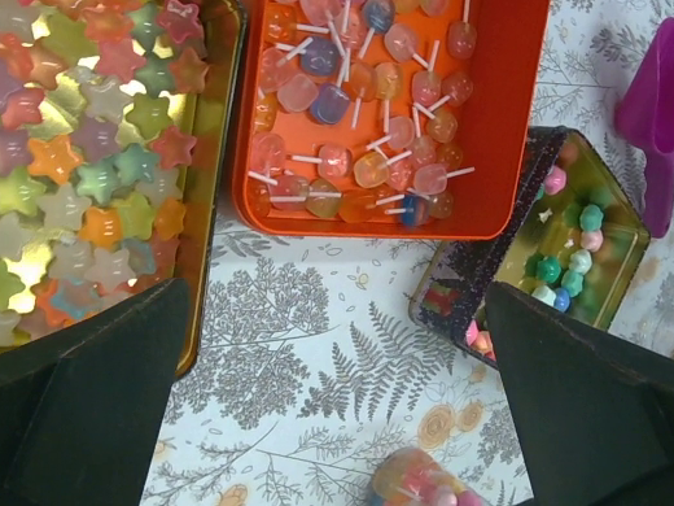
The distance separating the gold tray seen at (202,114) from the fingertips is 0.136 meters.
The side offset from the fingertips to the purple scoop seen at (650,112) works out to 0.260 meters right.
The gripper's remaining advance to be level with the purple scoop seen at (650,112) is 0.267 meters.
